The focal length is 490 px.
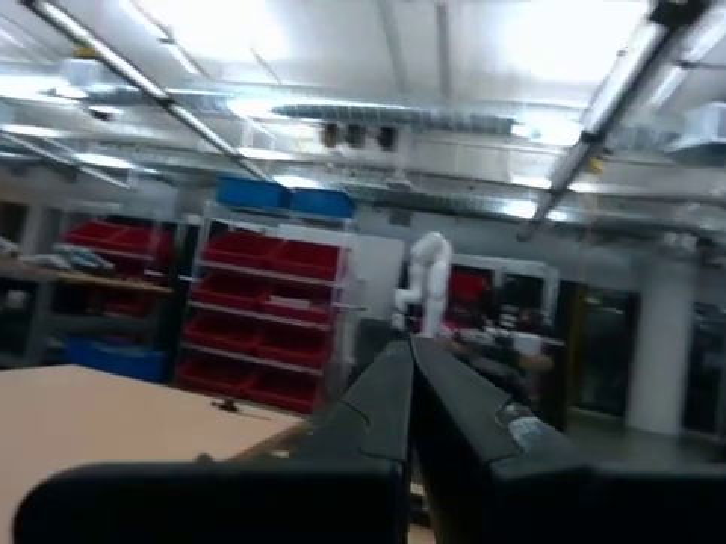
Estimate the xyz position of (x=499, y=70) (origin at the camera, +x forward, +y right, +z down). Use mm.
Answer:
(3521, 986, -1454)

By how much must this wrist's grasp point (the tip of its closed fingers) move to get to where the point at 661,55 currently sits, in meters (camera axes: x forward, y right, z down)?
(2.647, 1.686, -1.253)

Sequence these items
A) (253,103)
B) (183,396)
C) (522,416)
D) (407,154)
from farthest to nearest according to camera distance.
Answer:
(407,154) → (253,103) → (183,396) → (522,416)

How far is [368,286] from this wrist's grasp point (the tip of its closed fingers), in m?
3.963

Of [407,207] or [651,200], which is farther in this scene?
[407,207]

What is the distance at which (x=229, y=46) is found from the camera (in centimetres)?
375.3

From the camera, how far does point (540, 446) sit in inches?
2.39

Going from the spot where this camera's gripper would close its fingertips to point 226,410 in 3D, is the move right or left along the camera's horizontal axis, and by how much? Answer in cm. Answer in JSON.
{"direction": "left", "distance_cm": 34.8}

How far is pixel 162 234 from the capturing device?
15.583 ft

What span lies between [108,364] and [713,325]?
18.975ft

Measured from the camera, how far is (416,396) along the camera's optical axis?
0.088 metres

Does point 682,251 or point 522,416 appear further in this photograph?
point 682,251

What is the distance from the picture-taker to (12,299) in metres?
3.549

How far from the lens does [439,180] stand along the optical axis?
16.908ft

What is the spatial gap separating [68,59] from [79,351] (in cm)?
283.8

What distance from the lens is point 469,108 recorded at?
12.874 ft

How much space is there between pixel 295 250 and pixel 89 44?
208.6cm

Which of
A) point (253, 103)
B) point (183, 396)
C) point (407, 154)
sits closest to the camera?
point (183, 396)

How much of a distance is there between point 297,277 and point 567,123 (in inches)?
95.30

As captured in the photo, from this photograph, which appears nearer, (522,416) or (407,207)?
(522,416)

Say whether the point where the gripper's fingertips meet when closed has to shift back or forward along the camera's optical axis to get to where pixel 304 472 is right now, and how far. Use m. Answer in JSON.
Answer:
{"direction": "back", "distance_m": 0.074}

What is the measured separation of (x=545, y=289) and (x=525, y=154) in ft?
4.400

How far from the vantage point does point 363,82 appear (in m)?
3.982

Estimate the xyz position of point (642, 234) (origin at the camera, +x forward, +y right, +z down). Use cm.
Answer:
(538.5, 309.3, -41.1)

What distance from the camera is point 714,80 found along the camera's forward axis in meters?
3.348

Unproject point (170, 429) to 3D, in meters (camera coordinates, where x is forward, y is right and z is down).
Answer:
(0.970, -0.384, 0.315)

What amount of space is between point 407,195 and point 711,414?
3.927m
